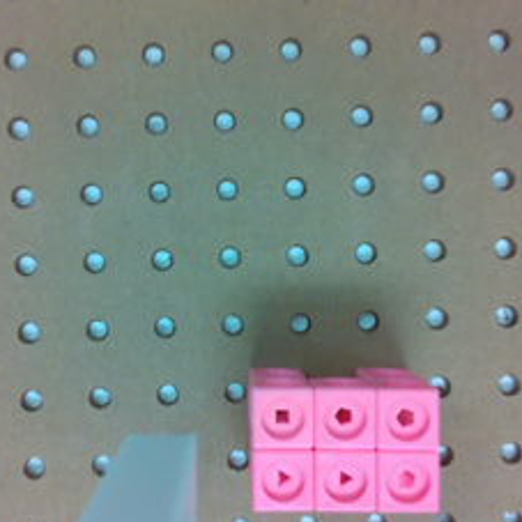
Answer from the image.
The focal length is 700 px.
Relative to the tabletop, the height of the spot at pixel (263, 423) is 4 cm.
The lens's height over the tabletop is 26 cm.
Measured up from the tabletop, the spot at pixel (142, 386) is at 0 cm.
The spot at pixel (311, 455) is 4 cm above the tabletop.
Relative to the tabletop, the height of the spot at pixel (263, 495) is 4 cm.
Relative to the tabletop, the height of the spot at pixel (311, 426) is 4 cm.
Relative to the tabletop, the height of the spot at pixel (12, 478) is 0 cm.
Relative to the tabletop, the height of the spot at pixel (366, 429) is 4 cm.
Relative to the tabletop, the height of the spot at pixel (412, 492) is 4 cm.
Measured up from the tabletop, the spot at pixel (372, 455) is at 4 cm.
